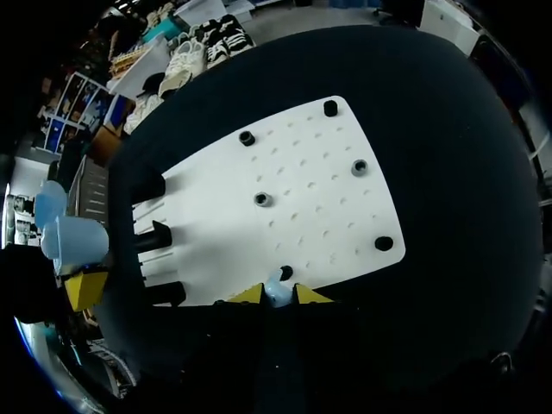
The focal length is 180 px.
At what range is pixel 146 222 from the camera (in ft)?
0.63

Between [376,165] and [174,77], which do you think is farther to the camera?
[174,77]

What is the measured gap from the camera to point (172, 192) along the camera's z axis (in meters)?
0.18

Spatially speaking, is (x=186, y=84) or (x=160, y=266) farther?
(x=186, y=84)

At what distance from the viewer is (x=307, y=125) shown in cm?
14.6

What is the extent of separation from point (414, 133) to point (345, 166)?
8.8 cm

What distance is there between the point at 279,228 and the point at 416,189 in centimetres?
12.6

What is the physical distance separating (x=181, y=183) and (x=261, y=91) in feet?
0.45

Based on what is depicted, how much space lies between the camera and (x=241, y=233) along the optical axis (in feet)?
0.50

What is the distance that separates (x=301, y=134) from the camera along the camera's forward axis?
14.6 centimetres

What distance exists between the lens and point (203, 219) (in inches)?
6.51

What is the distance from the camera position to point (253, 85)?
0.17 metres

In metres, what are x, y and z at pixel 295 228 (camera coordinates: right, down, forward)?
(0.012, 0.010, 0.142)

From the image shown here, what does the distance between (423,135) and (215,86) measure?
0.26 meters

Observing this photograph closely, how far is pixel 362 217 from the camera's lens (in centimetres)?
12.9

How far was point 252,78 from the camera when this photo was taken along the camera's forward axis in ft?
0.58

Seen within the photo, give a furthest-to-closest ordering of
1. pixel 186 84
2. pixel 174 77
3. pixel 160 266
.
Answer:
1. pixel 174 77
2. pixel 186 84
3. pixel 160 266

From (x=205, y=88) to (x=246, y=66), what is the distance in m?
0.07

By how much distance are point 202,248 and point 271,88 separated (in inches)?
7.39

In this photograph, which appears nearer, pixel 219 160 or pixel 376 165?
pixel 376 165

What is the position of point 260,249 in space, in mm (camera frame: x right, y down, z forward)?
(-16, 27, 148)

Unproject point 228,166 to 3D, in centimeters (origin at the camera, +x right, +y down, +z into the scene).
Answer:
(-4.9, -4.8, 16.2)

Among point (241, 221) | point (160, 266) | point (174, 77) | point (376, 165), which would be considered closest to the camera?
point (376, 165)
